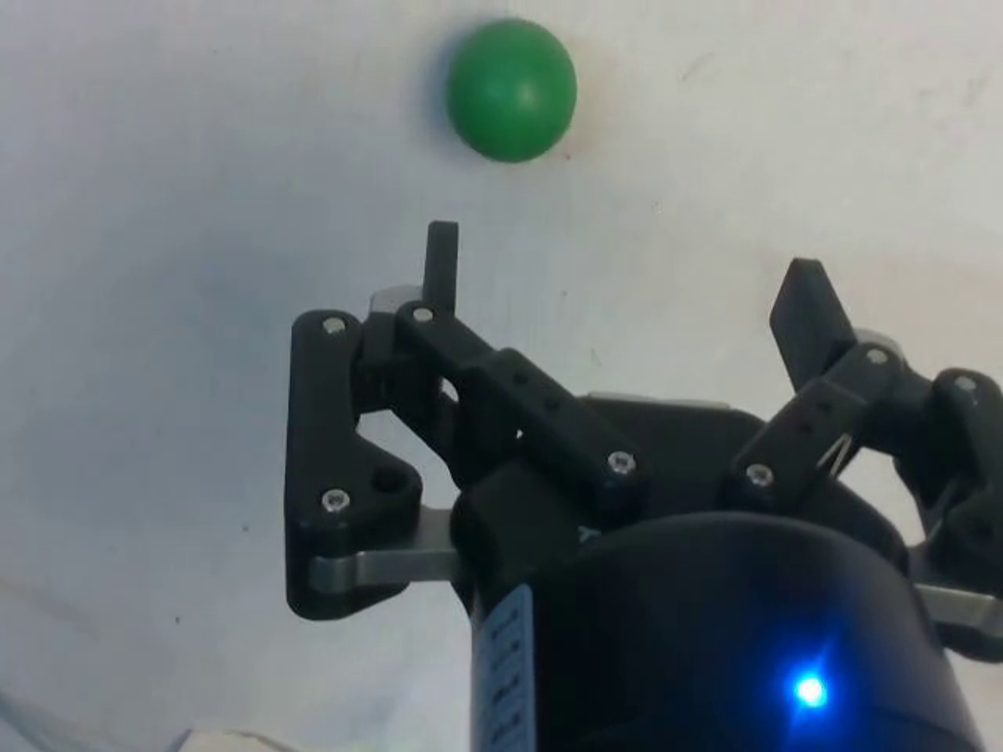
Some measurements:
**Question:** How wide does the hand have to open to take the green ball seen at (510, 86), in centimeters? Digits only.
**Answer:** 4.2

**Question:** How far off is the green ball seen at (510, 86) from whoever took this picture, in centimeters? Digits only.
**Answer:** 29.4

